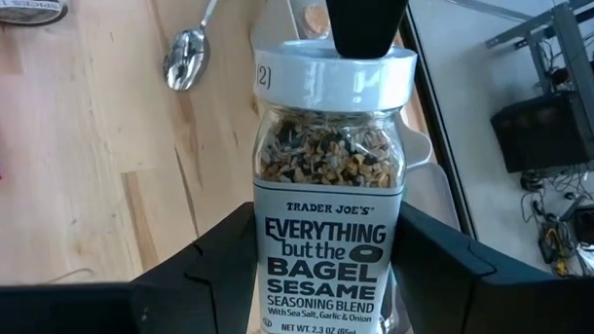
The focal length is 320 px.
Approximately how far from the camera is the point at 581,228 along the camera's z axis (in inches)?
102.71

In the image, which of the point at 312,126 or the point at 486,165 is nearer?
the point at 312,126

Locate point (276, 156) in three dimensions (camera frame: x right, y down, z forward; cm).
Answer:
(-0.6, -0.3, 8.4)

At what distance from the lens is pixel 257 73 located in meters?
0.084

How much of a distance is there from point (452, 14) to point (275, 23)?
2.671 m

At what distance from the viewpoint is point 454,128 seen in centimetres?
211.4

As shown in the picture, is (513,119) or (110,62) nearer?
(110,62)

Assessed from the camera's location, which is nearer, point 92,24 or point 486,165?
point 92,24

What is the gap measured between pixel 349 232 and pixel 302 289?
2.4cm

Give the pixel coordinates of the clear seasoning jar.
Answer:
(328, 197)

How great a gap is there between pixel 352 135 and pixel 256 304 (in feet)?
0.788

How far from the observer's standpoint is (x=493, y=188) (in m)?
2.253

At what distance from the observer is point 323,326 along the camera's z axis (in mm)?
98

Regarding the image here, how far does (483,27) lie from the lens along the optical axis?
265.4 cm

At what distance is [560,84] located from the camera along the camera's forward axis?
239.9 cm

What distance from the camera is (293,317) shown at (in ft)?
0.321

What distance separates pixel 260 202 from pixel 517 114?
276.2 centimetres

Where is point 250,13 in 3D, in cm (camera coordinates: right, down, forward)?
(-4.8, -16.1, 33.0)
